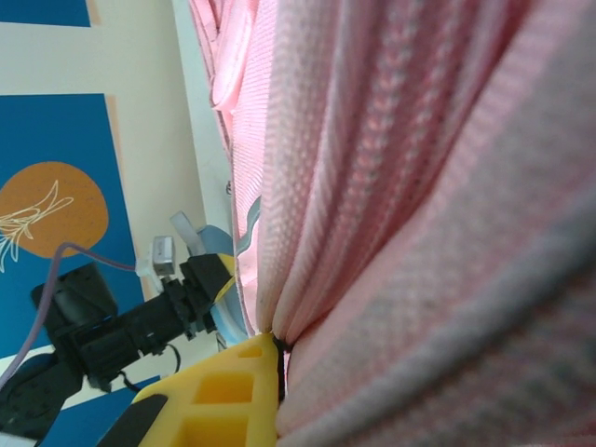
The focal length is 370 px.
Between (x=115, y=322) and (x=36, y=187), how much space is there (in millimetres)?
340

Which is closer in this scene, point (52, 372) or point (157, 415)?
point (157, 415)

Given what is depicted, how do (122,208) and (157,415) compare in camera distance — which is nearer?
(157,415)

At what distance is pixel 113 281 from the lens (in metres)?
0.663

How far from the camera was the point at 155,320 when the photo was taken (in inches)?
16.41

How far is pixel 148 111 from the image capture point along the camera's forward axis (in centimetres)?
66.5

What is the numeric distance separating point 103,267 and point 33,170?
19.5 centimetres

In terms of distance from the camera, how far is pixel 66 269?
62.5 centimetres

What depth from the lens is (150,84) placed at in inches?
26.05

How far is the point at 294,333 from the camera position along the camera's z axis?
3.33 inches

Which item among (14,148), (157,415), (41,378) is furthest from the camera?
(14,148)

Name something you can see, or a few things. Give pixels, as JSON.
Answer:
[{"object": "student bag", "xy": [400, 187]}]

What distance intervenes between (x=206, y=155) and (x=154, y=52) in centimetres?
23.0

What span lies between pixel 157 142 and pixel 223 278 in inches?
14.63

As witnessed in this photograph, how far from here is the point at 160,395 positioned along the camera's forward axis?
0.207ft

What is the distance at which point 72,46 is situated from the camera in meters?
0.602

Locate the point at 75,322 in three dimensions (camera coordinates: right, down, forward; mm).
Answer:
(-235, 106, 386)

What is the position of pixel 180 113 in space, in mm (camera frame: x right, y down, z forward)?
(-219, -209, 689)
